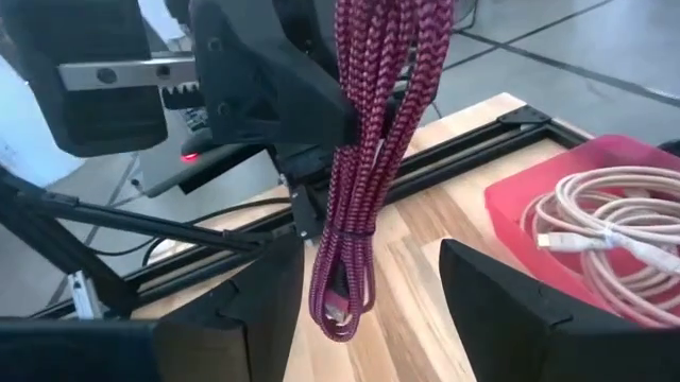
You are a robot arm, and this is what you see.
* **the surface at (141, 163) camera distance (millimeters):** 867
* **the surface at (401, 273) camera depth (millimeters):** 443
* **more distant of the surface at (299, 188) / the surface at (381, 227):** surface at (299, 188)
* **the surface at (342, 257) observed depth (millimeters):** 137
